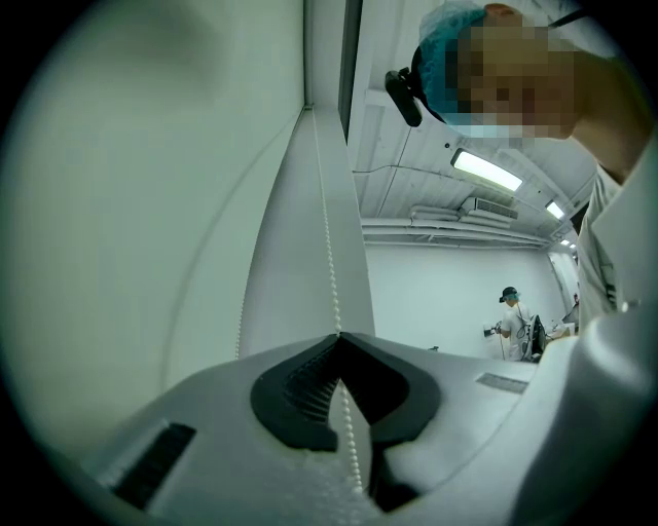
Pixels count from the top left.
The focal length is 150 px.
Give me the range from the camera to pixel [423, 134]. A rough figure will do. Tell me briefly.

Pixel [423, 134] sits about 3ft away.

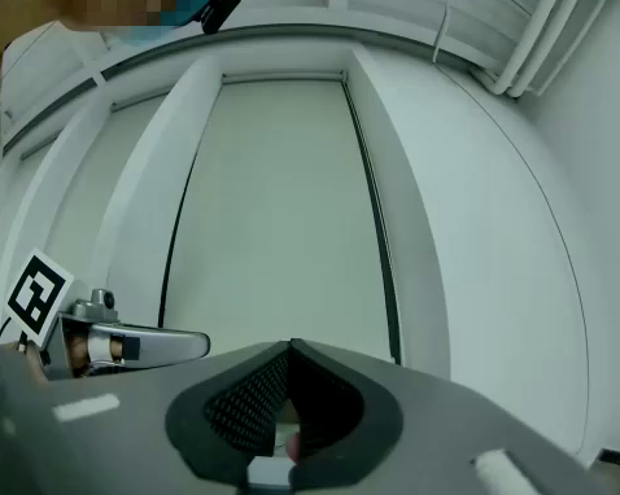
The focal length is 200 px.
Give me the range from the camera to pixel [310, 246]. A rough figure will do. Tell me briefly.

Pixel [310, 246] sits about 2ft away.

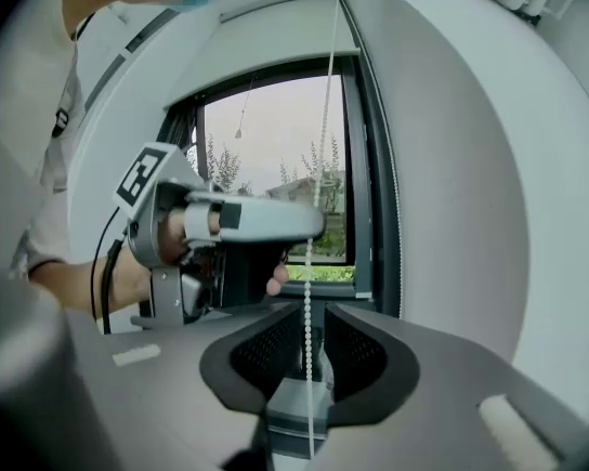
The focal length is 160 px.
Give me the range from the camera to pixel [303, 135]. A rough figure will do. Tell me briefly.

Pixel [303, 135] sits about 2ft away.

